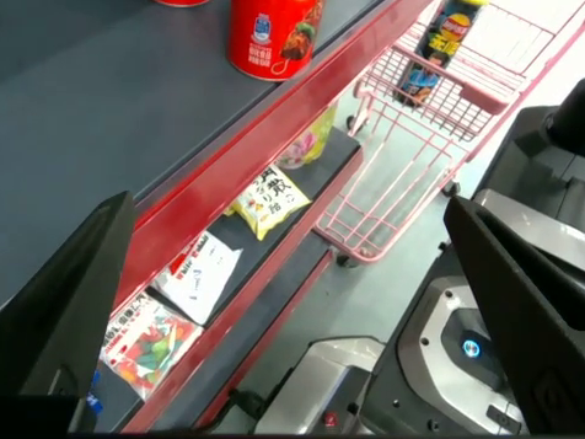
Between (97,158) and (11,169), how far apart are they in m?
0.048

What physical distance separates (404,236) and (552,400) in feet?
4.467

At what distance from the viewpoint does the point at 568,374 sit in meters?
0.080

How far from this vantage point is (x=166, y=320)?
572 millimetres

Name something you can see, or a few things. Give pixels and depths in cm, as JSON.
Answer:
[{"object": "cart", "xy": [411, 182], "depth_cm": 149.5}]

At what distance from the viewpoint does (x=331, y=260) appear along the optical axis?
1.282m

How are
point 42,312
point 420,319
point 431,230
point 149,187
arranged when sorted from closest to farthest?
point 42,312
point 149,187
point 420,319
point 431,230

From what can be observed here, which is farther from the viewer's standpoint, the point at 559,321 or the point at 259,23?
the point at 259,23

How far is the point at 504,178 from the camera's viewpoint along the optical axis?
498 millimetres

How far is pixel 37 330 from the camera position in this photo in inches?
2.86

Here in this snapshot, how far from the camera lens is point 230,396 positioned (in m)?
0.954

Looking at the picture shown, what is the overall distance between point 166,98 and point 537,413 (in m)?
0.260

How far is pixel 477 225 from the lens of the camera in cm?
11.3

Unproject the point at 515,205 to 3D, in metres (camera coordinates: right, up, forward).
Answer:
(0.244, 0.014, 0.461)

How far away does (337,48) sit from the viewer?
33.3cm

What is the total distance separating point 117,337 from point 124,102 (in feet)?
1.257

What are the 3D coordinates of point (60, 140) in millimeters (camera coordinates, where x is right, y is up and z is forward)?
(-143, 48, 237)
